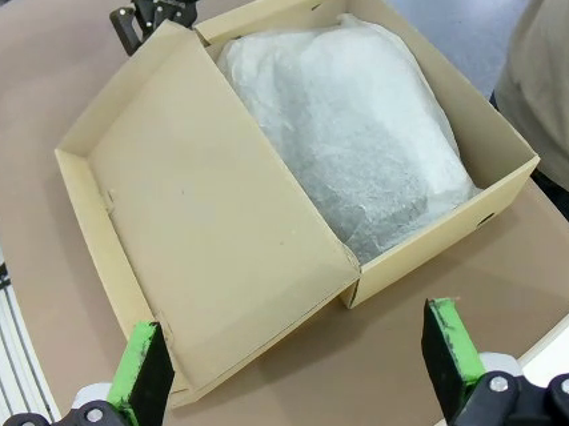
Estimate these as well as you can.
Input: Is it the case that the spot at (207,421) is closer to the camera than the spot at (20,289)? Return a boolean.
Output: True
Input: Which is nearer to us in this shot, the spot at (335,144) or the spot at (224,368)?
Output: spot at (224,368)
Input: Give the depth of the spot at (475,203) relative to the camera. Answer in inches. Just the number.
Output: 15.1
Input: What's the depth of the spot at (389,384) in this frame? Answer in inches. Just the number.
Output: 16.9
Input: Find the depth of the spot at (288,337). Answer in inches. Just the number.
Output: 18.4
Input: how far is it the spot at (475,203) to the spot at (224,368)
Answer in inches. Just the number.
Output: 10.3
